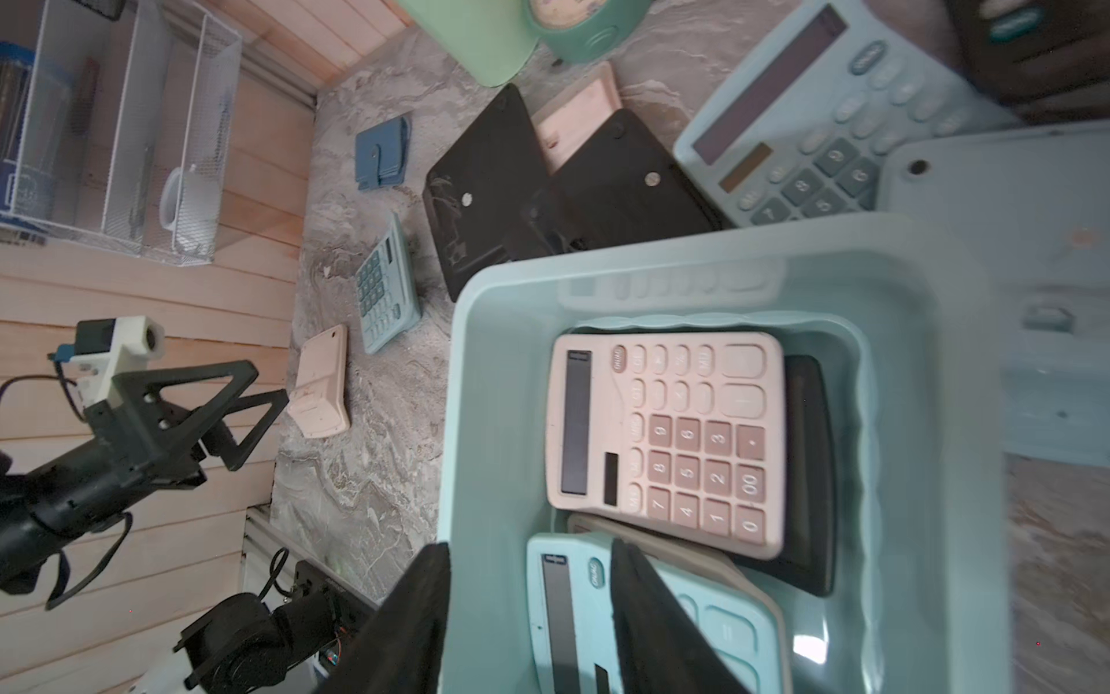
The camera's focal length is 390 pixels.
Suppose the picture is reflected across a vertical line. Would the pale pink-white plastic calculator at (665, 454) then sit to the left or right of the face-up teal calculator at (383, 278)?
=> Left.
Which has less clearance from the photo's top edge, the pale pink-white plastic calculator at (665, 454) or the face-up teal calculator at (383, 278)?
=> The face-up teal calculator.
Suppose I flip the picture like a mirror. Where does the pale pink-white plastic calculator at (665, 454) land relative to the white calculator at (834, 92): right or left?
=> Right.
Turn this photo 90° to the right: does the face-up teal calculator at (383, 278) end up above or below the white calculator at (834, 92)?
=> Above.
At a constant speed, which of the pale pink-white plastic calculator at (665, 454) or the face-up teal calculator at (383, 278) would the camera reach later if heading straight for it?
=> The face-up teal calculator.
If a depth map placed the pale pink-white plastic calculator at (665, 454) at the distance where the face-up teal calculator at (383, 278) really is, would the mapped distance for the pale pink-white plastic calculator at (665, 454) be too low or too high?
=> Too high.
